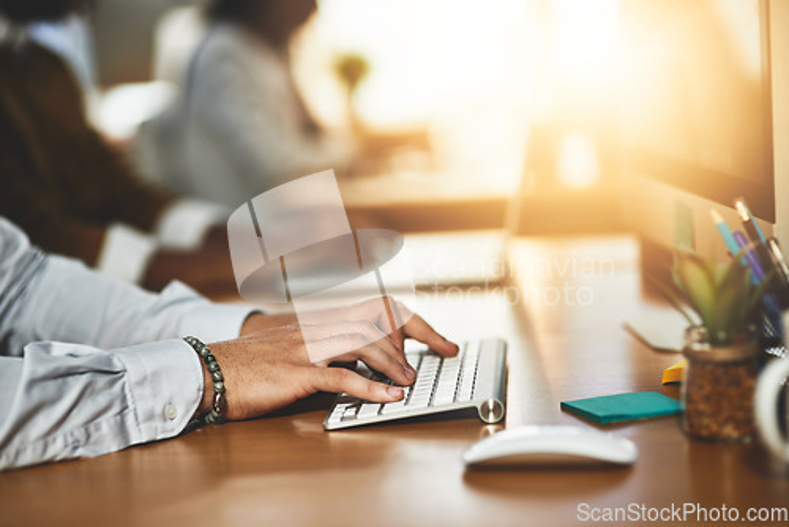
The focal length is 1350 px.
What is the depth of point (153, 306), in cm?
125.0
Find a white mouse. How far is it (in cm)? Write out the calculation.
Position in the image: (549, 448)
Edges: (463, 455), (635, 445)
Apparent span = √((635 - 463)² + (455 - 445)²) = 172 px
True span ≈ 11.0 cm
Distance = focal length × true span / apparent span = 1350 × 11.0 / 172 = 86.3 cm
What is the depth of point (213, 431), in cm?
99.7
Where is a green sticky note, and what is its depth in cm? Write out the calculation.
Position in the image: (624, 406)
Edges: (564, 409), (679, 404)
Apparent span = √((679 - 564)² + (409 - 404)²) = 115 px
True span ≈ 8.3 cm
Distance = focal length × true span / apparent span = 1350 × 8.3 / 115 = 97.4 cm
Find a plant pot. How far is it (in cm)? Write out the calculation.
Position in the image: (718, 388)
Edges: (701, 330), (721, 441)
Apparent span = √((721 - 701)² + (441 - 330)²) = 113 px
True span ≈ 7.3 cm
Distance = focal length × true span / apparent span = 1350 × 7.3 / 113 = 87.2 cm
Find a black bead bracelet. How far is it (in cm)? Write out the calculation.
Position in the image: (215, 379)
Edges: (193, 336), (220, 423)
Apparent span = √((220 - 193)² + (423 - 336)²) = 91 px
True span ≈ 6.8 cm
Distance = focal length × true span / apparent span = 1350 × 6.8 / 91 = 100.9 cm
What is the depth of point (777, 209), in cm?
100.3
